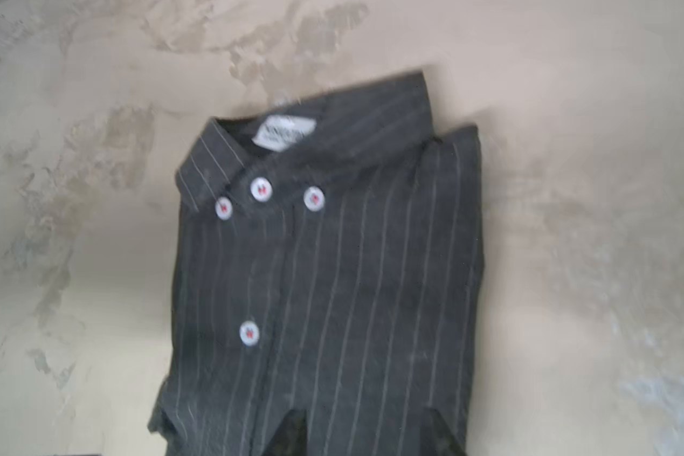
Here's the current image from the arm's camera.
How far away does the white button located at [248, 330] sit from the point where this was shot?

About 20.4 centimeters.

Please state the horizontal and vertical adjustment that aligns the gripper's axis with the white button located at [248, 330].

6.2 centimeters to the left / 5.2 centimeters down.

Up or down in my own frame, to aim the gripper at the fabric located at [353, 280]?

Down.

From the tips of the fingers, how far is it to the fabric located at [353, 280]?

About 10.2 centimeters.

